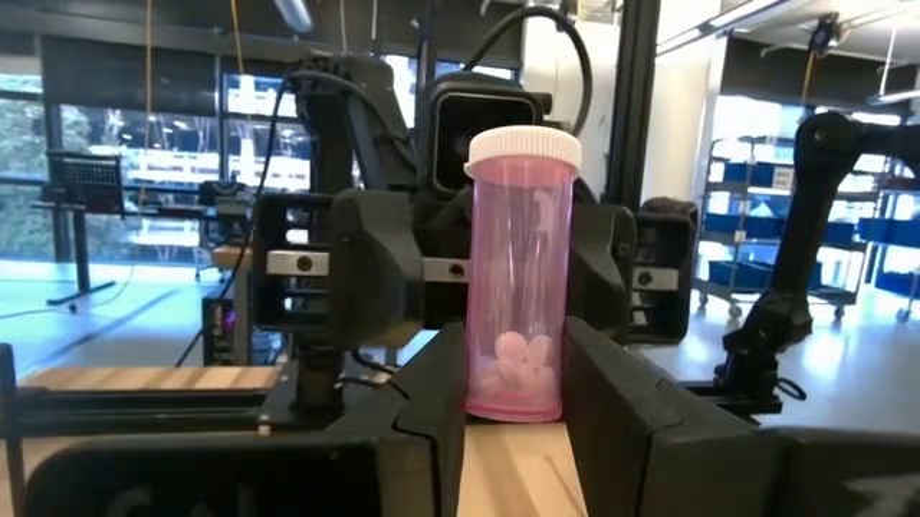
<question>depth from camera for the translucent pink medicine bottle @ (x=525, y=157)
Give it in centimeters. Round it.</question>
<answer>10 centimeters</answer>
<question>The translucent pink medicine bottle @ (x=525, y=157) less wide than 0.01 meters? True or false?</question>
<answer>false</answer>
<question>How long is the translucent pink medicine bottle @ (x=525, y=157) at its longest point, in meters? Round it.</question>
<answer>0.06 meters</answer>
